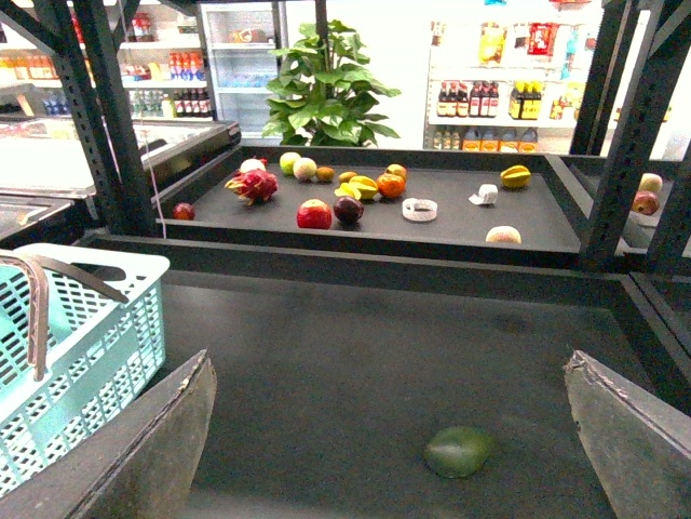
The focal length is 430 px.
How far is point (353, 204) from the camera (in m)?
1.170
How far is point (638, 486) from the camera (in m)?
0.077
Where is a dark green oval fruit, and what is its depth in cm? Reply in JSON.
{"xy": [459, 450], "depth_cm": 53.1}
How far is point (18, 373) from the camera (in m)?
0.608
